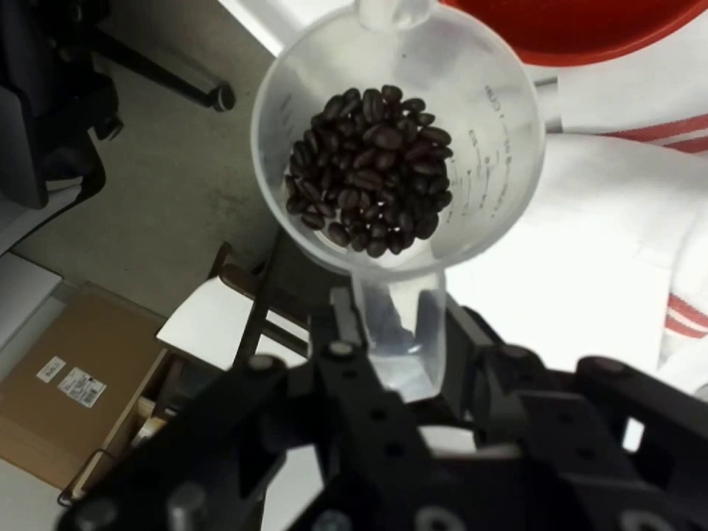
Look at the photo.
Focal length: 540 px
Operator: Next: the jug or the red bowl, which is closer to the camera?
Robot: the jug
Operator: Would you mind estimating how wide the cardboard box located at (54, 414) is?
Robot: approx. 0.84 m
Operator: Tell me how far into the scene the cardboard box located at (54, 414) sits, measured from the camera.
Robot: approx. 2.27 m
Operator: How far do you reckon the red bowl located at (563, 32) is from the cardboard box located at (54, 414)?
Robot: approx. 2.38 m
